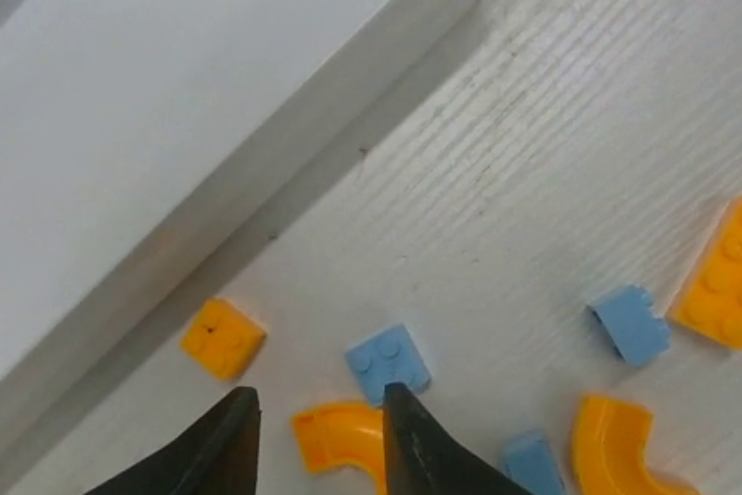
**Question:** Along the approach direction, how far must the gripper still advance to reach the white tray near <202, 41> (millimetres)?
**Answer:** 93 millimetres

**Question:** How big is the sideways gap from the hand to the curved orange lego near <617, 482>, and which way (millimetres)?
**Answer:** right 69 millimetres

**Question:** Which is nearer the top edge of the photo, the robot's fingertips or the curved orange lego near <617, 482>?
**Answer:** the robot's fingertips

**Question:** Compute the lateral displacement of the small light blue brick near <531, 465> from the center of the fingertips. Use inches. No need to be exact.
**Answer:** right 2 inches

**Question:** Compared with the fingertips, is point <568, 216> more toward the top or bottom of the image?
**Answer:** top

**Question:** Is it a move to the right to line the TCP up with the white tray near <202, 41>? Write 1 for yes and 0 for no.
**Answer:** 0

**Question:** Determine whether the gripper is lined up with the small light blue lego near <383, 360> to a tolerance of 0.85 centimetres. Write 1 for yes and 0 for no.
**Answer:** 0

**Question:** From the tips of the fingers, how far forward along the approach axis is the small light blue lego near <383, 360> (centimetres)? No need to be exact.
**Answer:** 2 centimetres

